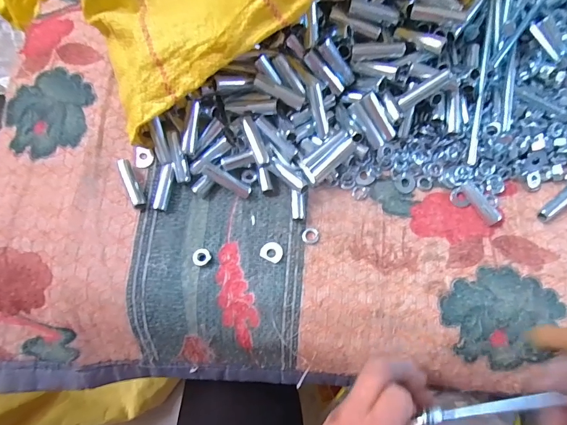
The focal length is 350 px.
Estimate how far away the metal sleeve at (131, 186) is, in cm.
29.4
